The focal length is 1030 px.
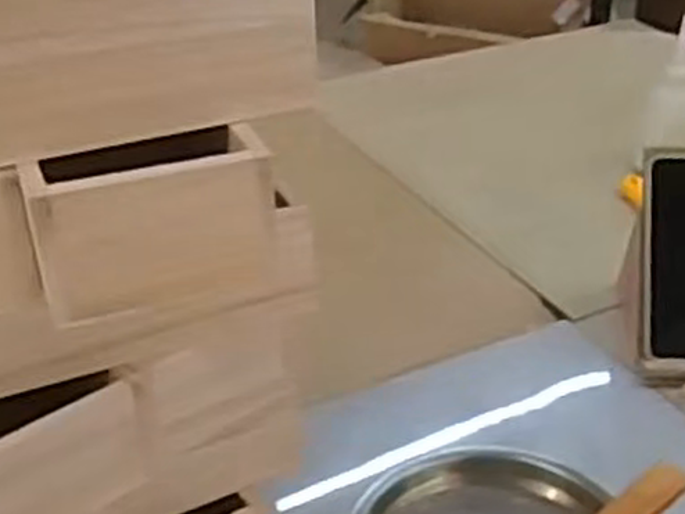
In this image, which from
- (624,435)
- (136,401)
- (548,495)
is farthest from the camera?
(624,435)

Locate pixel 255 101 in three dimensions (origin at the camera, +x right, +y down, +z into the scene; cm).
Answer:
(-3.8, -6.8, 46.7)

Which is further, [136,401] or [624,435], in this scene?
[624,435]

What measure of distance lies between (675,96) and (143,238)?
0.868m

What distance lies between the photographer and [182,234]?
1.488ft

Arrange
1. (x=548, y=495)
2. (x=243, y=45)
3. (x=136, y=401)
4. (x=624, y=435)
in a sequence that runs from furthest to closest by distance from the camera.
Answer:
1. (x=624, y=435)
2. (x=548, y=495)
3. (x=136, y=401)
4. (x=243, y=45)

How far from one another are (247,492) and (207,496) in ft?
0.087

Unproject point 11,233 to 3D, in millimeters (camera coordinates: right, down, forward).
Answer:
(-138, -9, 447)

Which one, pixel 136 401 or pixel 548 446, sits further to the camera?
pixel 548 446

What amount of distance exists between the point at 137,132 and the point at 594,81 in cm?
102.0

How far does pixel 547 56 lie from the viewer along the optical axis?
4.771ft

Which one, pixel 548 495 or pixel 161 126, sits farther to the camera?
pixel 548 495

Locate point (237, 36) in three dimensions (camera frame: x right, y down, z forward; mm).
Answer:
(-44, -92, 449)

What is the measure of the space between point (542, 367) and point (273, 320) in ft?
1.117

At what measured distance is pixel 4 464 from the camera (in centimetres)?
48.4

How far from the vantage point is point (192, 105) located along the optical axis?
1.501 feet

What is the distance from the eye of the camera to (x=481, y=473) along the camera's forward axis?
0.634 metres

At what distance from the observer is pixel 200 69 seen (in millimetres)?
450

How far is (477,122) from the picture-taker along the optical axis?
4.587ft

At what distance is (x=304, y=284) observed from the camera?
572mm

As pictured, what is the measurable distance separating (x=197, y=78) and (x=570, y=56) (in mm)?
1064

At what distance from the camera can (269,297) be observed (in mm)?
564

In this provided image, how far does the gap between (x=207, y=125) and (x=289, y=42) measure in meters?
0.051
